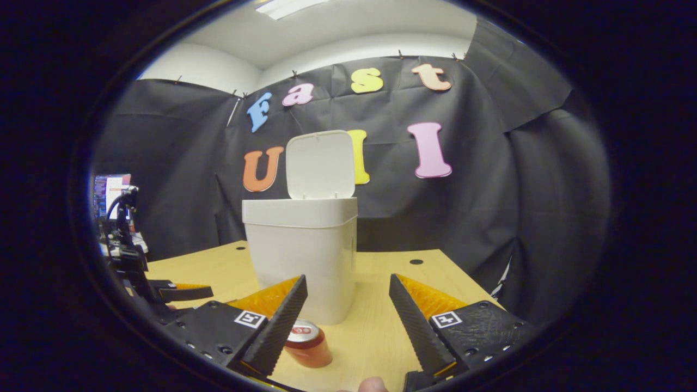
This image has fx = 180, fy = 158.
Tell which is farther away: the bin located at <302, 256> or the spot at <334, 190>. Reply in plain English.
Seen from the camera, of the bin located at <302, 256> and the spot at <334, 190> the further one is the spot at <334, 190>.

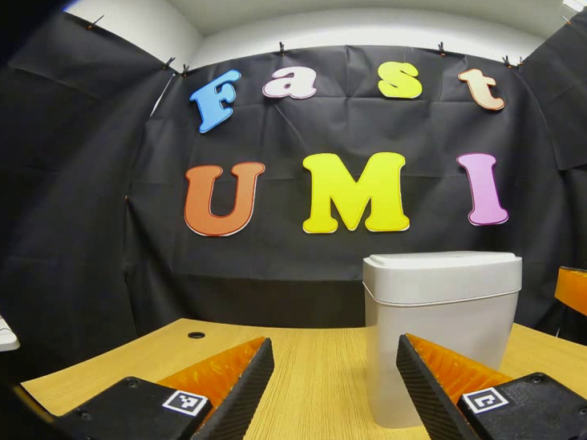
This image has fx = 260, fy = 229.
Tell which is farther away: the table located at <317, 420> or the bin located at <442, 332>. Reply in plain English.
Seen from the camera, of the table located at <317, 420> and the bin located at <442, 332> the further one is the table.

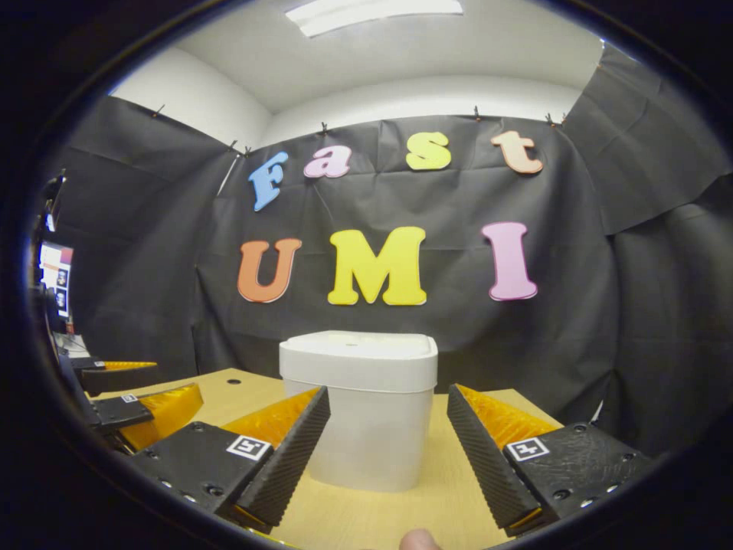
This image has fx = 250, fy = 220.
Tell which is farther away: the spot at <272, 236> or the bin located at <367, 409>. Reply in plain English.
Seen from the camera, of the spot at <272, 236> and the bin located at <367, 409> the further one is the spot at <272, 236>.

